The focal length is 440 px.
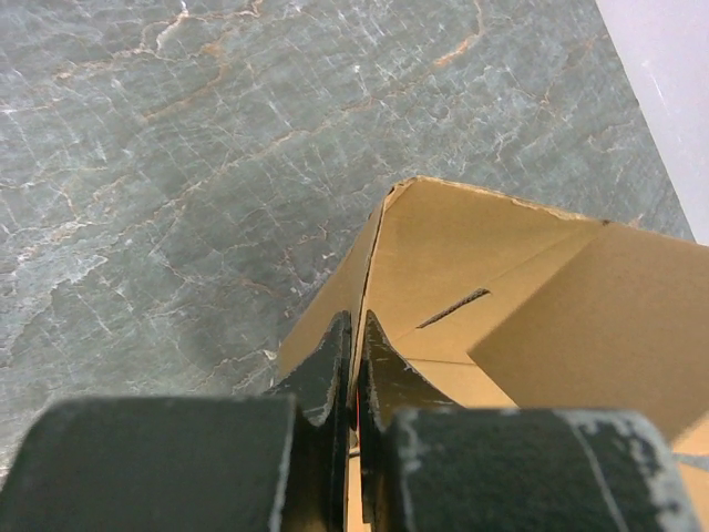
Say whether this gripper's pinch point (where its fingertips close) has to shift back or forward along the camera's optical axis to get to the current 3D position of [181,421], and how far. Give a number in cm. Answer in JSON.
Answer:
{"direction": "back", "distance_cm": 11.6}

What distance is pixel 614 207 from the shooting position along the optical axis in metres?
0.45

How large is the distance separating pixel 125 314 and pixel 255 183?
108 millimetres

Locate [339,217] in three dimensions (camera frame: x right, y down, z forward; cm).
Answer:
(-1.5, -3.4, 29.9)

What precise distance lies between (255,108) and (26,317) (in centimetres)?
17.7

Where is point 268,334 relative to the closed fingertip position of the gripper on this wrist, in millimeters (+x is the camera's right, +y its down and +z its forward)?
(-53, 21, 112)

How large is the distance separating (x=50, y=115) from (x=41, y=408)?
5.96 inches

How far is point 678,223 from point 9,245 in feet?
2.02

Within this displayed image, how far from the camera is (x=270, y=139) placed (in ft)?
0.94

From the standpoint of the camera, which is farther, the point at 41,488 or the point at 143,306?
the point at 143,306

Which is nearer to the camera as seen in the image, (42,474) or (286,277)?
(42,474)

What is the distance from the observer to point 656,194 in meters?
0.49

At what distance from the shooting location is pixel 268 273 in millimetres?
268

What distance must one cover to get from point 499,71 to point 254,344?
335 mm

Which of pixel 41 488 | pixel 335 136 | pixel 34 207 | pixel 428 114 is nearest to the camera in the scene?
pixel 41 488

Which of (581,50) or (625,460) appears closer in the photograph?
(625,460)

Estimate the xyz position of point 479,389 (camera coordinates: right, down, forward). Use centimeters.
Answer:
(8.2, 8.5, 30.1)

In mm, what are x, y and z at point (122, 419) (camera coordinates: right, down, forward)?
(-18, 12, 33)

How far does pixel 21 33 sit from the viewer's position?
0.761 feet

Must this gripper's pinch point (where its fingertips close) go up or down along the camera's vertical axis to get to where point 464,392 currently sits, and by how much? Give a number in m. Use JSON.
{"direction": "down", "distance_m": 0.068}

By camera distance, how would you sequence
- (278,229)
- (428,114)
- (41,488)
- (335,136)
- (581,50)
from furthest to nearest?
1. (581,50)
2. (428,114)
3. (335,136)
4. (278,229)
5. (41,488)

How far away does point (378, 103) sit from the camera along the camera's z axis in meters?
0.33

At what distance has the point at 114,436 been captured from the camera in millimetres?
32

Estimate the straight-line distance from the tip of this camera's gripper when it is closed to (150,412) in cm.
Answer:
11.7

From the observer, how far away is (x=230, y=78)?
282 millimetres

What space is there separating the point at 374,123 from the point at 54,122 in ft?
0.66

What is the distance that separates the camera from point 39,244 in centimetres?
21.8
